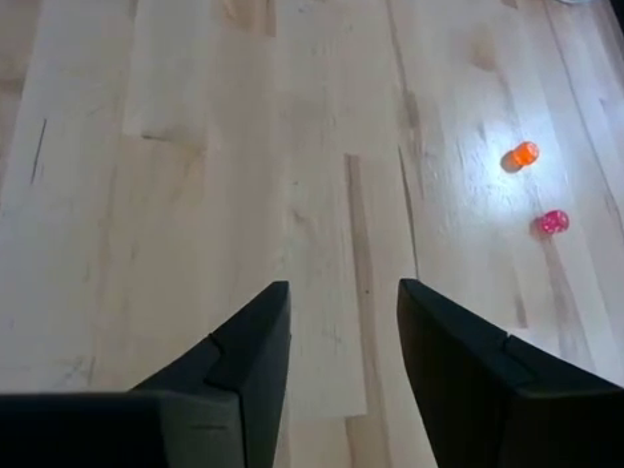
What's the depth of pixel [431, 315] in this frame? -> Close to 8.9 cm.
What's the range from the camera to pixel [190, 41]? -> Roughly 26.1 cm.
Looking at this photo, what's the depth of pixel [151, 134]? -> Roughly 23.1 cm.
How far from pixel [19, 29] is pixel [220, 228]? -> It's about 14.5 cm.
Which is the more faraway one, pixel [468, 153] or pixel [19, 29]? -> I think pixel [468, 153].
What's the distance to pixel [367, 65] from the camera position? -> 31.7 cm.
